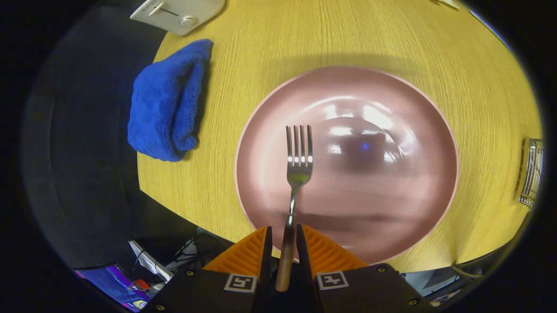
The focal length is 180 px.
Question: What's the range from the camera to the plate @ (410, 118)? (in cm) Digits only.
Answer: 11.9

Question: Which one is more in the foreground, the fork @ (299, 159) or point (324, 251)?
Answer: point (324, 251)

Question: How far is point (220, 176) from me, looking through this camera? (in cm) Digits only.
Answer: 21.5

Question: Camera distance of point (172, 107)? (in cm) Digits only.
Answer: 17.9

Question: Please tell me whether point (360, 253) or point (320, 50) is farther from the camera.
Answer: point (320, 50)

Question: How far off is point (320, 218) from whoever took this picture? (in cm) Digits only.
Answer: 16.1

